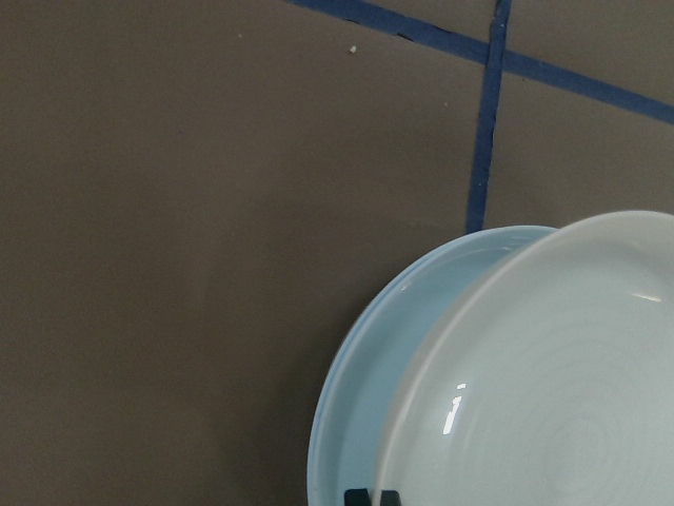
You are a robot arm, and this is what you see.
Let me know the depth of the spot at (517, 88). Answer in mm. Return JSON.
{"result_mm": 237}
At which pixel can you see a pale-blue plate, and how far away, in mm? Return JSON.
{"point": [359, 421], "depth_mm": 201}
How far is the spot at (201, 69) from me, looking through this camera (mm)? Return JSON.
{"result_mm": 186}
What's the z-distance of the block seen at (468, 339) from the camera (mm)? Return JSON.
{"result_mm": null}
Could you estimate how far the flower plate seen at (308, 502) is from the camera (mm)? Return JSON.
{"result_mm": null}
